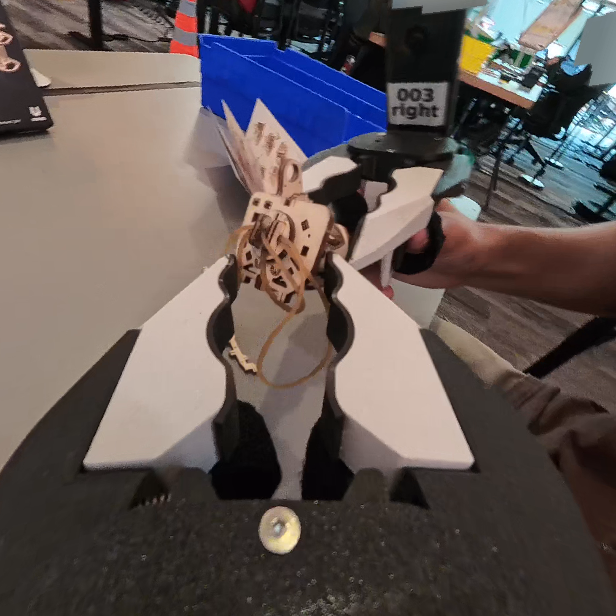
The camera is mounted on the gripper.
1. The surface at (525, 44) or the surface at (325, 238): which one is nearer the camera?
The surface at (325, 238).
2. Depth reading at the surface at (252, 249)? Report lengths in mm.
137 mm.
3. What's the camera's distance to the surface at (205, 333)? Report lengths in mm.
91 mm.
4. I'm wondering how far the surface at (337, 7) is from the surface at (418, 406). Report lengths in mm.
4814 mm.
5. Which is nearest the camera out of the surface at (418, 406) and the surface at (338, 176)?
The surface at (418, 406).
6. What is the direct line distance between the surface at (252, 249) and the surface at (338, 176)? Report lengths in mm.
94 mm.
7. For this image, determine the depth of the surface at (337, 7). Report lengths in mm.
3565 mm.
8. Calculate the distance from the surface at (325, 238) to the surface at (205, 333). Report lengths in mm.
60 mm.
